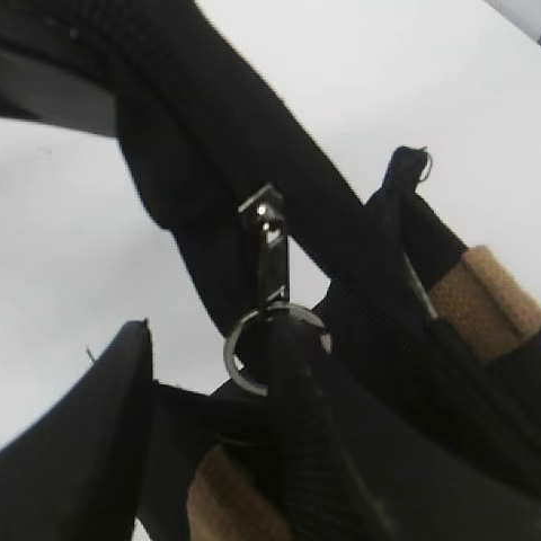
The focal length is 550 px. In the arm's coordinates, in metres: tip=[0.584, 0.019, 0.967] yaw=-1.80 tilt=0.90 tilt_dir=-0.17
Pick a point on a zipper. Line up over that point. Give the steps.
Zipper: pixel (273, 254)
Going straight down, the gripper lands at: (232, 467)
Gap right in the picture: about 0.014 m
Gap up in the picture: about 0.015 m
Picture right, in the arm's axes = (cos(yaw), sin(yaw)) = (cos(-1.80), sin(-1.80)) = (-0.227, -0.974)
Picture up, in the arm's axes = (-sin(yaw), cos(yaw)) = (0.974, -0.227)
Move = gap right * picture right + gap up * picture up = 0.014 * (-0.227, -0.974) + 0.015 * (0.974, -0.227) = (0.011, -0.017) m
Goal = tip + move = (0.584, 0.019) + (0.011, -0.017) = (0.595, 0.002) m
Length of the move = sqrt(0.011^2 + (-0.017)^2) = 0.02025 m
Lined up before the move (within 0.02 m)? 0.02025 >= 0.02, so no
